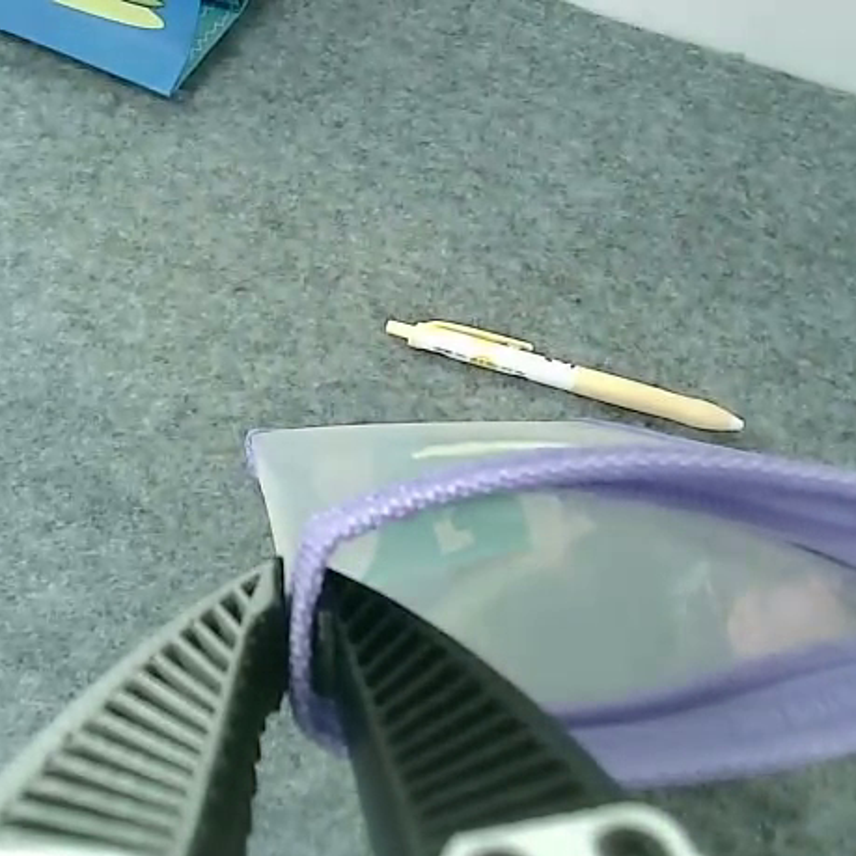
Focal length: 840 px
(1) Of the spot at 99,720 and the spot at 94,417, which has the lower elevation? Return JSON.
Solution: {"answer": "spot at 94,417"}
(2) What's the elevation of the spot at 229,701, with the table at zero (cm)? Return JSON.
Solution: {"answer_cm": 18.5}
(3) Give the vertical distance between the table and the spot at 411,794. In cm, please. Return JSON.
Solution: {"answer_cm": 19.6}
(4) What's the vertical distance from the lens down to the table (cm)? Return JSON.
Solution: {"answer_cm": 29.0}
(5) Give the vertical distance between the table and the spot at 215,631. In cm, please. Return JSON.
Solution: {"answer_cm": 17.2}
